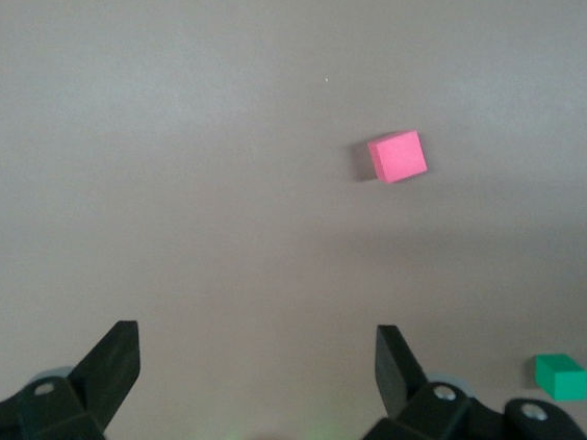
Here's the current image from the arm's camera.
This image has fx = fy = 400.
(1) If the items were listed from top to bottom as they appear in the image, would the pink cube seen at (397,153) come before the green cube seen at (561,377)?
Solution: Yes
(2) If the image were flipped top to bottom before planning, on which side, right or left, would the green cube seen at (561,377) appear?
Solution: Right
